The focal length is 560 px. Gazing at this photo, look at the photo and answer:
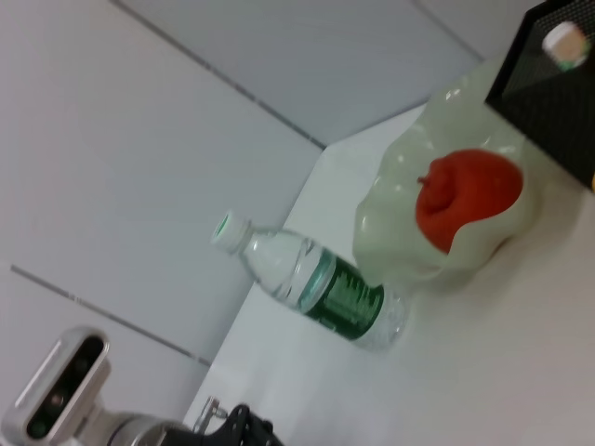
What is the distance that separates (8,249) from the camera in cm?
78.6

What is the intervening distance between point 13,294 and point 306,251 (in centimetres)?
52.8

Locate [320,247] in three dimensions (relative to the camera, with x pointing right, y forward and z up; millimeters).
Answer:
(14, 470, -20)

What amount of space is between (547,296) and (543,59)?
14.8 centimetres

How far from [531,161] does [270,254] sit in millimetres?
217

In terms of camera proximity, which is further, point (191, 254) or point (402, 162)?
point (191, 254)

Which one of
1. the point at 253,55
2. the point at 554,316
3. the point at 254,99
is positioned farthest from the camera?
the point at 254,99

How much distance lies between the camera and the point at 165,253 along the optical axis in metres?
0.864

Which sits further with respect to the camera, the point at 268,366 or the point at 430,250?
the point at 268,366

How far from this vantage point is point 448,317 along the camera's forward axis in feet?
1.438

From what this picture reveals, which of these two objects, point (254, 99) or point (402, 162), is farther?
point (254, 99)

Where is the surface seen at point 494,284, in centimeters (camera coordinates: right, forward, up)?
(13.9, 41.4, -4.4)

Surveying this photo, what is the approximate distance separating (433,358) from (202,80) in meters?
0.613

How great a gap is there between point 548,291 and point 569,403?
79 mm

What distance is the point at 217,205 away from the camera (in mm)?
893

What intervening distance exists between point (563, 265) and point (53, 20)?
0.747m

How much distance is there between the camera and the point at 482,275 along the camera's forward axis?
16.96 inches

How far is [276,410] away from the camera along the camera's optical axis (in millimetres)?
604

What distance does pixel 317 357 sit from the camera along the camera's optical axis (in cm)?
58.6

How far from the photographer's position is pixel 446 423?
38.1 centimetres

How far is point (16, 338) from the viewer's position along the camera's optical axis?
79.0 centimetres

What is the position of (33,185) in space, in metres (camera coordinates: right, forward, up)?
(-0.379, 0.796, 0.055)

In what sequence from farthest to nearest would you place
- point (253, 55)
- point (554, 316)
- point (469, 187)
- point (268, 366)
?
1. point (253, 55)
2. point (268, 366)
3. point (469, 187)
4. point (554, 316)
